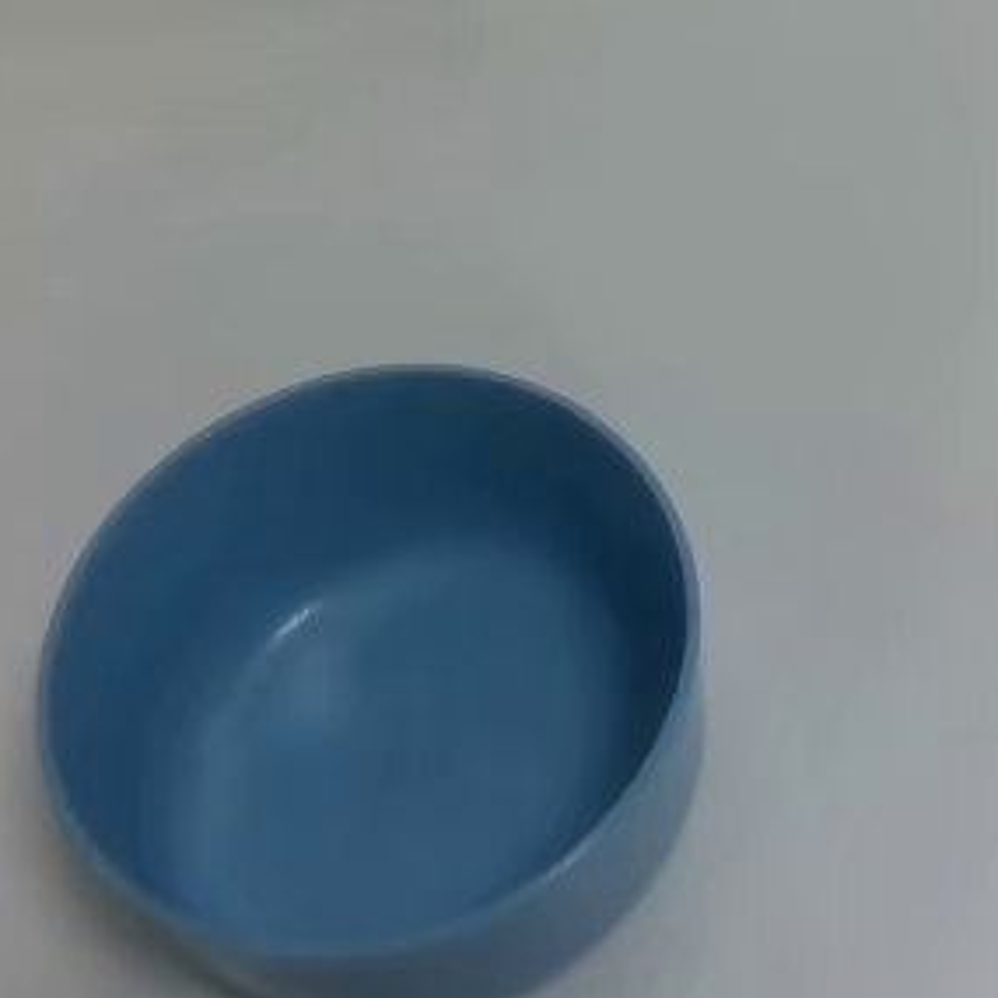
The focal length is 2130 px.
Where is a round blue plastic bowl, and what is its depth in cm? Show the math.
Position in the image: (372, 691)
Endpoints: (164, 463), (617, 916)
Span in the image = sqrt((617 - 164)^2 + (916 - 463)^2) = 641 px
Real span ≈ 11.5 cm
Depth = focal length * real span / span in the image = 2130 * 11.5 / 641 = 38.2 cm
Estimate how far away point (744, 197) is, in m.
0.48
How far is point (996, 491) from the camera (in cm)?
43.0
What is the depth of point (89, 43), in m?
0.53
